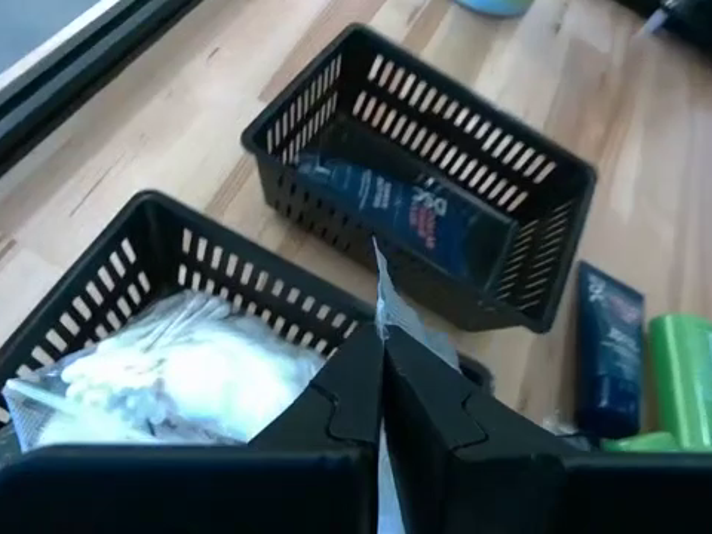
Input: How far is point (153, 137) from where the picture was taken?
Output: approx. 25.5 centimeters
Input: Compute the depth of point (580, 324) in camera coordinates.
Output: approx. 26.9 centimeters
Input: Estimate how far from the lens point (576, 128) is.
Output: approx. 36.2 centimeters
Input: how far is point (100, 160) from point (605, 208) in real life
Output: approx. 31.3 centimeters
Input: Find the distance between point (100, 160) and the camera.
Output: approx. 23.9 centimeters
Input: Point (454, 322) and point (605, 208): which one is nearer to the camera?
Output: point (454, 322)
